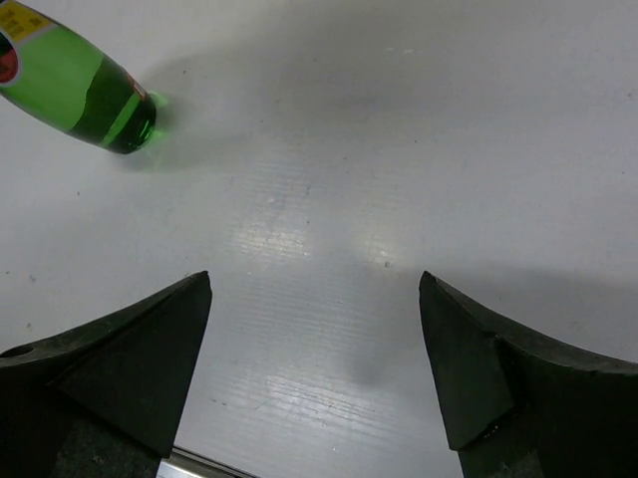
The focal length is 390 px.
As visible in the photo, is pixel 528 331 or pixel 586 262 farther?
pixel 586 262

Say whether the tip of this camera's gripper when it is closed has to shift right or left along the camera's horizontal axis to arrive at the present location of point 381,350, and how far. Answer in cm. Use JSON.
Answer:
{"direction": "right", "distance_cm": 3.6}

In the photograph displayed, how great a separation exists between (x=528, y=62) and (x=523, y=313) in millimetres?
151

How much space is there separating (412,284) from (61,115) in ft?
0.858

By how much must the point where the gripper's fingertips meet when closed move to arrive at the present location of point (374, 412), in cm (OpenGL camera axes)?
(3.2, -8.0, -6.8)

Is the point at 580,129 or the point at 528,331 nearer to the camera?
the point at 528,331

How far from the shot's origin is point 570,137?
0.217m

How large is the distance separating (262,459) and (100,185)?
0.262 meters

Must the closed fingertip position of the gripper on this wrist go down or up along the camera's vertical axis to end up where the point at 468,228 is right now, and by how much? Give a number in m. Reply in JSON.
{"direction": "up", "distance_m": 0.023}

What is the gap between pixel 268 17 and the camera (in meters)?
0.320

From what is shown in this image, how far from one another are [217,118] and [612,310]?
289 millimetres

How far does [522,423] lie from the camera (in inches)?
2.70

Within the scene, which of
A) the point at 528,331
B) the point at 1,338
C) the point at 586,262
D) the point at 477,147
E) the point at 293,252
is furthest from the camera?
the point at 1,338

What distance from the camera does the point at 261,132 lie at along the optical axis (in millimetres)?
292

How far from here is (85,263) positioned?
32.3cm

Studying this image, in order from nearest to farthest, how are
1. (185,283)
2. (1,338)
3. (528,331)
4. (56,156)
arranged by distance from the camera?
1. (528,331)
2. (185,283)
3. (1,338)
4. (56,156)

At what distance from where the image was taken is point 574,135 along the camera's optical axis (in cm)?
21.6

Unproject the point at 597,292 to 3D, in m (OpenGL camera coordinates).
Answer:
(0.136, -0.028, -0.195)

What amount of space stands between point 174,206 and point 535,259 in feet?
0.826

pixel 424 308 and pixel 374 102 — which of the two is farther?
pixel 374 102

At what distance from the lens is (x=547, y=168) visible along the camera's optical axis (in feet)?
0.713

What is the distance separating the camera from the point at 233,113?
30.7cm

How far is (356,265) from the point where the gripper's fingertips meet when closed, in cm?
9.6

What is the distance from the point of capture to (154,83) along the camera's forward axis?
34.8 centimetres

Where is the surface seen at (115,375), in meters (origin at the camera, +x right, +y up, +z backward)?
(-0.047, -0.031, -0.087)

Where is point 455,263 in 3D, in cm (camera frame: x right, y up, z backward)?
(7.3, -1.5, -22.2)

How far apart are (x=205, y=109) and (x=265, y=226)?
12.2cm
